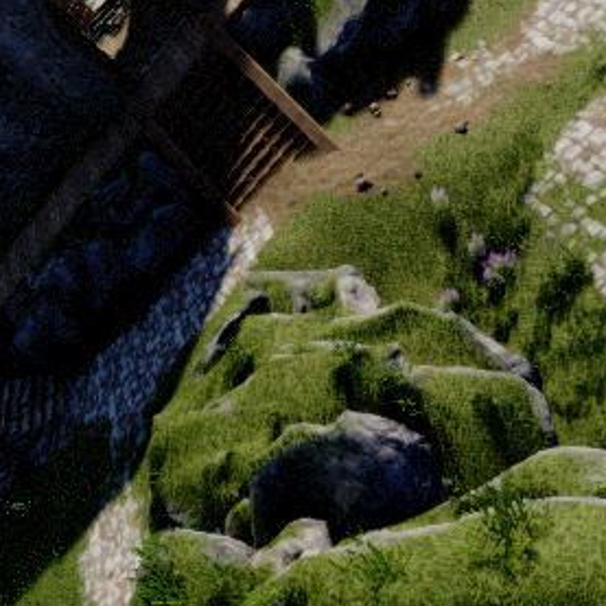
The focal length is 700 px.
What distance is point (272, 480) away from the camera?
11096mm

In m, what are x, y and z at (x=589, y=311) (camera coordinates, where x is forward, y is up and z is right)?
(12.60, -0.21, 5.26)

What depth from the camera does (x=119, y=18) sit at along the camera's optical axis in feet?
107

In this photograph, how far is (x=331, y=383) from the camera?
12.6 m

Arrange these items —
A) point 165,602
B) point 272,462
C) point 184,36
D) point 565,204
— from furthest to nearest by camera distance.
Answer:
point 184,36
point 565,204
point 272,462
point 165,602

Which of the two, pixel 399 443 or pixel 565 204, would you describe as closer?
pixel 399 443

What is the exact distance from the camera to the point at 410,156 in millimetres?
17500

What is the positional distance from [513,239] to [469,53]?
263 inches

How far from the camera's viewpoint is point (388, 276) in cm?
1613

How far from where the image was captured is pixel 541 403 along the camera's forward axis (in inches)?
436

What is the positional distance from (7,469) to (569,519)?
58.9 feet

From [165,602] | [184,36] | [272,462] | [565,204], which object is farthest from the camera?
[184,36]

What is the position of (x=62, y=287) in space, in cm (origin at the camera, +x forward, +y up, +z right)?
(2128, 20, -679)

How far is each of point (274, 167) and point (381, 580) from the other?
13782mm

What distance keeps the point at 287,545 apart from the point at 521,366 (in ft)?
17.0

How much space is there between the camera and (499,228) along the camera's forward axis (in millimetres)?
15379

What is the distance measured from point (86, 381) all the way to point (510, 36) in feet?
47.9

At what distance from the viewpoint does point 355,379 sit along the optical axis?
40.4ft

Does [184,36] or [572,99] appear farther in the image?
[184,36]

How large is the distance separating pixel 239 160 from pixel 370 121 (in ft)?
11.9

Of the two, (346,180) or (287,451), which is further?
(346,180)

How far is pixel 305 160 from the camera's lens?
18881 mm

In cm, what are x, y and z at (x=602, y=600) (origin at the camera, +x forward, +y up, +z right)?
(623, -291, 296)
